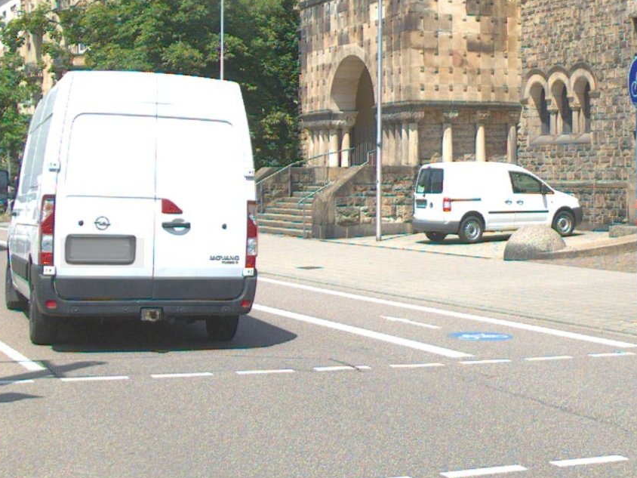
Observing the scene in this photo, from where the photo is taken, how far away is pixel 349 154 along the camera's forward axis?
3799cm

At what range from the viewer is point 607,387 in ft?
31.8

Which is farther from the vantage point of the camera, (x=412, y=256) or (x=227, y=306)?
(x=412, y=256)

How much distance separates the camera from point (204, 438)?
7594 millimetres

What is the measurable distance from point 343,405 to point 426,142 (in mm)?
25038

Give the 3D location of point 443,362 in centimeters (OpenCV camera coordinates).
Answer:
(113, 107, 1108)

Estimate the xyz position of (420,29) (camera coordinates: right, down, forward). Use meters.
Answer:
(2.74, -5.44, 32.83)

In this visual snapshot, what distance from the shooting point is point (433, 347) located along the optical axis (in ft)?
39.9

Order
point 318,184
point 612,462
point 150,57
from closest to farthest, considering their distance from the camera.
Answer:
1. point 612,462
2. point 318,184
3. point 150,57

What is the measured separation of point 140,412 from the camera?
27.7 ft

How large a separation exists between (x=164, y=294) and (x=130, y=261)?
0.41 meters

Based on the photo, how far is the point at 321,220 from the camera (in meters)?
32.1

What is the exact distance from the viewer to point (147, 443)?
24.5 ft

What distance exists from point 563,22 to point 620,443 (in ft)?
85.9

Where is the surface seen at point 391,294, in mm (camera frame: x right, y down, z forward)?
(1106, 807, 18465)

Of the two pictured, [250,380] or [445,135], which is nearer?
[250,380]

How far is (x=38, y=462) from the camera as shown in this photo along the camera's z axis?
691 centimetres

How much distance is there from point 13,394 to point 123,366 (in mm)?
1524

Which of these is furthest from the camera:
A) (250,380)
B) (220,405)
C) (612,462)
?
(250,380)

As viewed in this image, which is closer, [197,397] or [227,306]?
[197,397]

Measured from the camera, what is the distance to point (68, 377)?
394 inches

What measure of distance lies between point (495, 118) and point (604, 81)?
4384 mm

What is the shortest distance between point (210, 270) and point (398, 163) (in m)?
22.9
